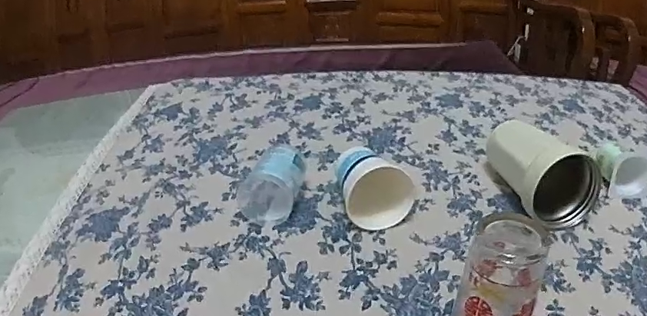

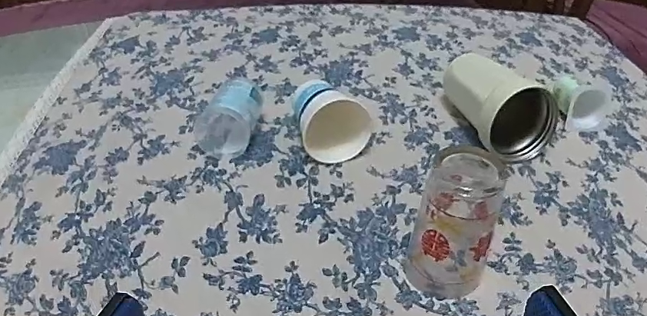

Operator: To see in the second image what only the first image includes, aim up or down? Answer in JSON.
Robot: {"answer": "up"}
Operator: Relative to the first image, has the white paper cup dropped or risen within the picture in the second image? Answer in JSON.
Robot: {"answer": "risen"}
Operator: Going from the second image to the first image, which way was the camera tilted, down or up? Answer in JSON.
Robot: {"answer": "up"}
